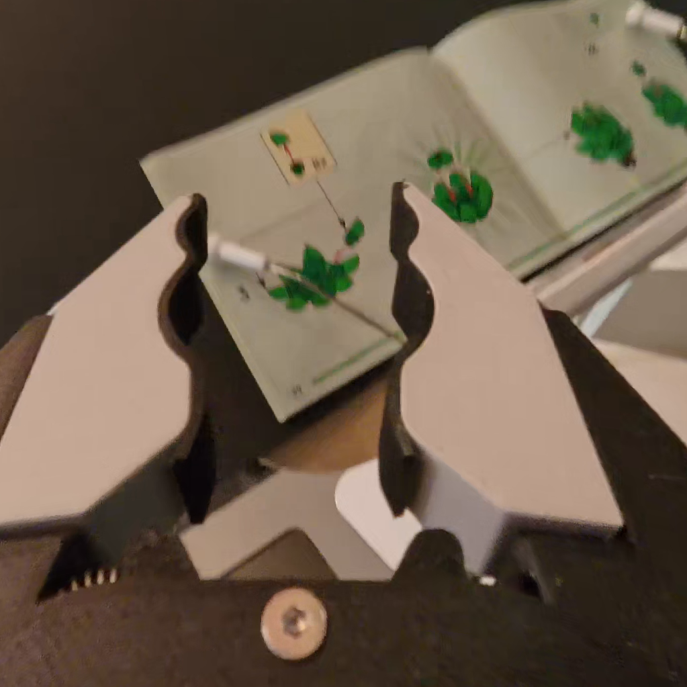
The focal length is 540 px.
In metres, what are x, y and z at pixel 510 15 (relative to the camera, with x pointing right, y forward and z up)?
(0.075, 0.228, 0.148)

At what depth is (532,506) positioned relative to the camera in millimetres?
70

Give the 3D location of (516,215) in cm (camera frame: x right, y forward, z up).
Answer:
(6.9, 21.7, 5.3)

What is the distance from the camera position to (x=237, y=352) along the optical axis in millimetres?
179

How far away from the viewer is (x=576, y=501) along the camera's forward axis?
7.1cm

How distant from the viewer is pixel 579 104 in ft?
0.748

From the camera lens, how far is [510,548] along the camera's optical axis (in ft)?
0.228

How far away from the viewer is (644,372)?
0.376 meters

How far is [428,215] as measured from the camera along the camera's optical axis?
0.119m

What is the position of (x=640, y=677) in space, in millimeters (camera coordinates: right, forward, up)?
(25, 54, -28)

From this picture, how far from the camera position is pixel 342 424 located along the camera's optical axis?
0.620 feet

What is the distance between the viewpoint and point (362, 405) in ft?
0.628
